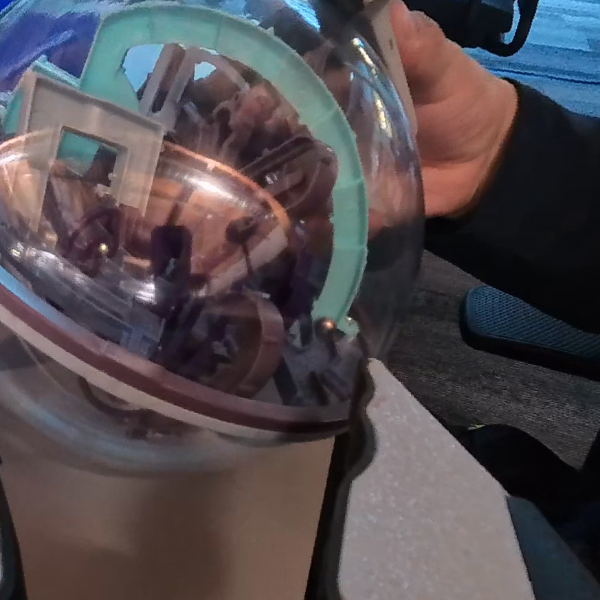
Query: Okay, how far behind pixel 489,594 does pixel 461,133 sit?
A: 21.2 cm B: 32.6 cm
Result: A
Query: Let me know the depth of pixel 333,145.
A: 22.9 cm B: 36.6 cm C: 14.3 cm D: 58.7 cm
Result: C
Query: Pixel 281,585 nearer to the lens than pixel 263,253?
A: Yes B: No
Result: B
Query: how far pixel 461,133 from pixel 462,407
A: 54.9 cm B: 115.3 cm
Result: B
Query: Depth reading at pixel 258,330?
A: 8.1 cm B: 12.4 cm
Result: B
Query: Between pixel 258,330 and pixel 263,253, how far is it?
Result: 1.7 cm.
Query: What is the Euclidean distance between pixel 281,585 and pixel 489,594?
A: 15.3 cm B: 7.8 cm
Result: A
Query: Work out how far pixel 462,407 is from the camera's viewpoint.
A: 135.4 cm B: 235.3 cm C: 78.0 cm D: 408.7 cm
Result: A
